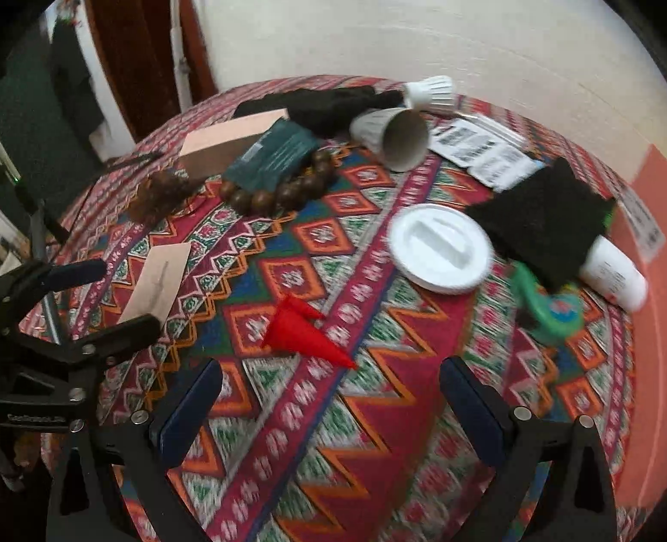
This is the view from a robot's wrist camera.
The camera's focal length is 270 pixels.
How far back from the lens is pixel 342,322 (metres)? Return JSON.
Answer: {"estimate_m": 0.146}
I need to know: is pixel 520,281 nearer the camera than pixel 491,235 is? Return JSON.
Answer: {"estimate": true}
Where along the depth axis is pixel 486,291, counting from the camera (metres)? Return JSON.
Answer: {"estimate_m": 0.150}
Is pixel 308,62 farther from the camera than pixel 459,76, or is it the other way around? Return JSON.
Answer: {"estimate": "pixel 308,62"}
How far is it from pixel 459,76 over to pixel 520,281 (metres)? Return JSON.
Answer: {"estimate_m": 0.520}
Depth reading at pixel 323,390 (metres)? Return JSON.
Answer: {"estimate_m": 0.125}
